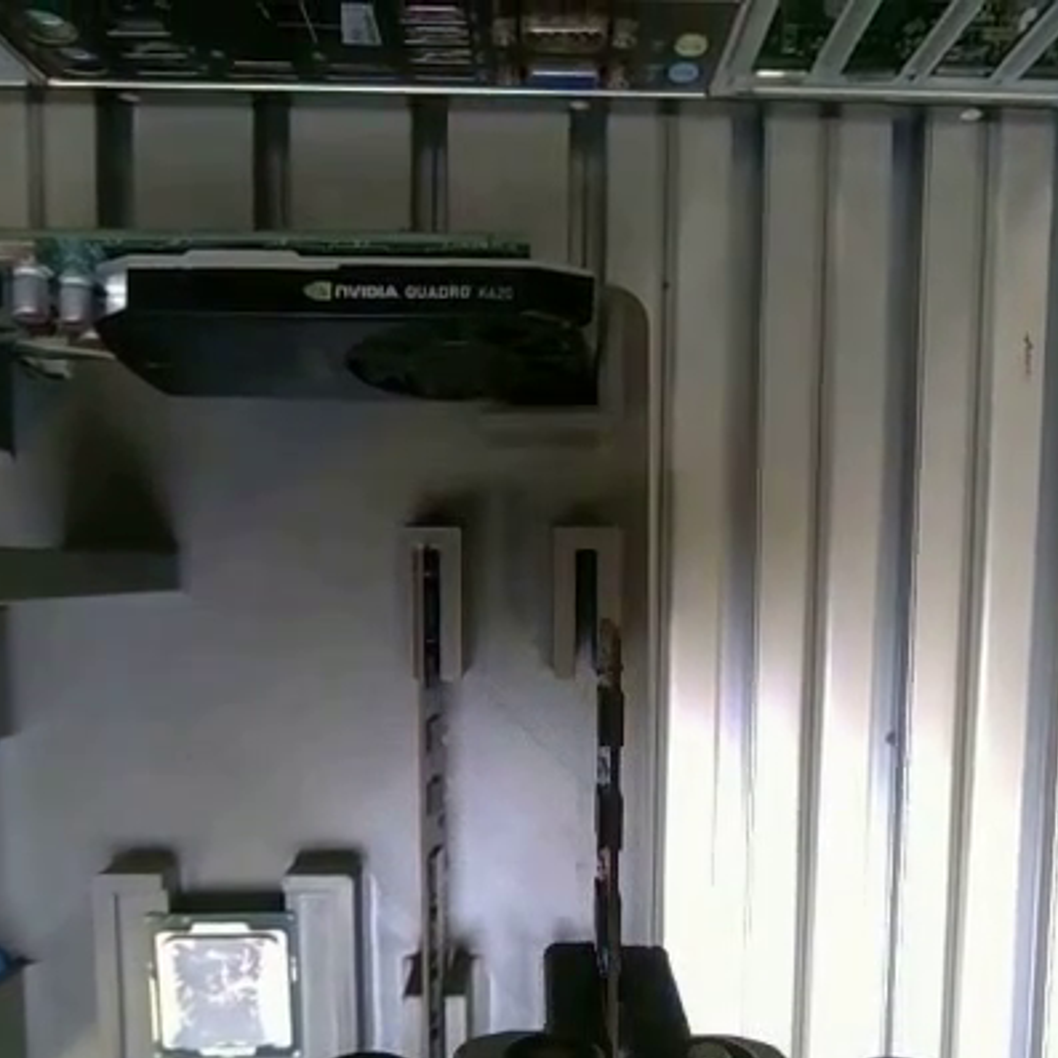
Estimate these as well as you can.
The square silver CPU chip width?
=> roughly 35 mm
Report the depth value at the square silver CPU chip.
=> roughly 258 mm
